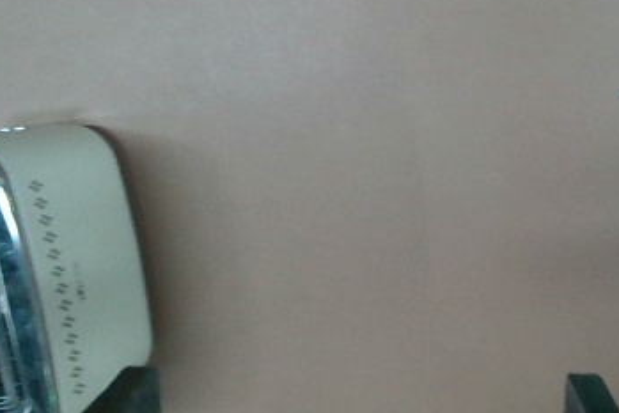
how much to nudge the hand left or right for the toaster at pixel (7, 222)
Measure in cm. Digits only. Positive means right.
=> -27.2
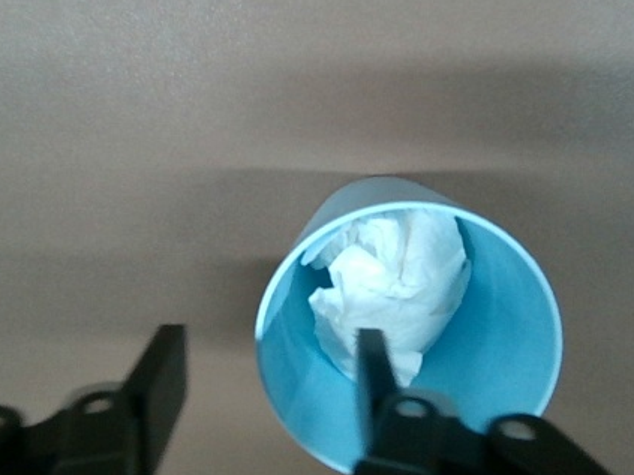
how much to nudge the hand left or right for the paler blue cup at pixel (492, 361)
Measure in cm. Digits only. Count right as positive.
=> 6.6
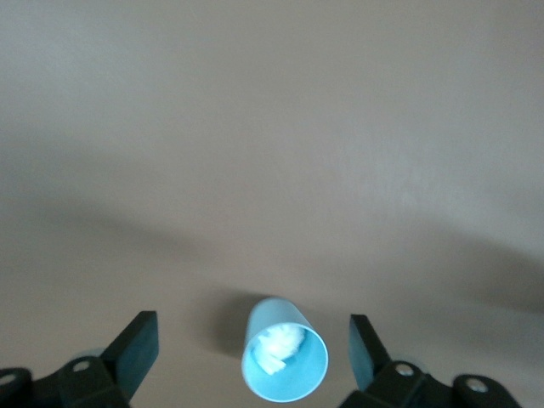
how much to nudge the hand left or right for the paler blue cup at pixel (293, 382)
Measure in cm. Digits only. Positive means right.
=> 3.0
